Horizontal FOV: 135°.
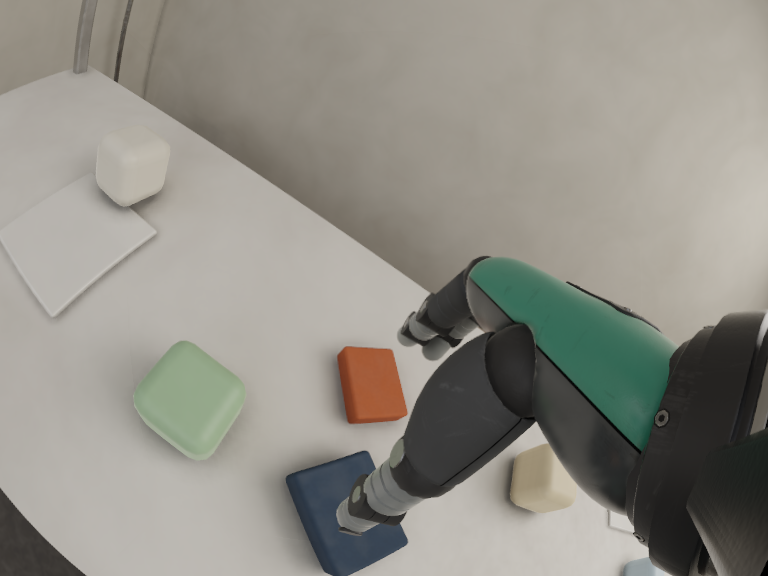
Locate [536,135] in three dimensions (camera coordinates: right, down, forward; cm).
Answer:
(70.8, -70.8, 129.1)

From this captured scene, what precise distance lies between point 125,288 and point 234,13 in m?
1.830

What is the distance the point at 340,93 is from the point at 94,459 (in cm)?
170.6

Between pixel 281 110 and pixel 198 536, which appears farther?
pixel 281 110

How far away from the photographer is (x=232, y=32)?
1341 mm

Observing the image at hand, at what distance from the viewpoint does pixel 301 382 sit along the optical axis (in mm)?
505

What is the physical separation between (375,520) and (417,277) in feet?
6.213

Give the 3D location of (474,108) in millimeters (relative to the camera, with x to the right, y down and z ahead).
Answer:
(418, -829, 1315)

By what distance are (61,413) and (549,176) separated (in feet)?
5.956

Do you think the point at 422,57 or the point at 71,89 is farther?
the point at 422,57

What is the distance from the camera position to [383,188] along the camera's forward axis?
1.716 metres

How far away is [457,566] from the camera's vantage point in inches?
16.16

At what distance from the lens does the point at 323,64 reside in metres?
1.374

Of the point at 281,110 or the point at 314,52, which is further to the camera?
the point at 281,110

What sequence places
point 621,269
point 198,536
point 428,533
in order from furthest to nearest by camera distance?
point 621,269, point 428,533, point 198,536

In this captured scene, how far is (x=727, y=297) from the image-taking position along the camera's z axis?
1270mm

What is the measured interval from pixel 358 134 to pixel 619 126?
1.306 metres

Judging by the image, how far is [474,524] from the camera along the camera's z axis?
479mm

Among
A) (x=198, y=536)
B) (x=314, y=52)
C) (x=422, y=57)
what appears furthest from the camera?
(x=314, y=52)

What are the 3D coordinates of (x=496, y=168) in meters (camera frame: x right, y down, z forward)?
(0.548, -0.582, 1.456)

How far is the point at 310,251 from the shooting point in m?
0.693

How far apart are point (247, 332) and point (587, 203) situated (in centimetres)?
160.4

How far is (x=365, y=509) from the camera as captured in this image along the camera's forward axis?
12.5 cm
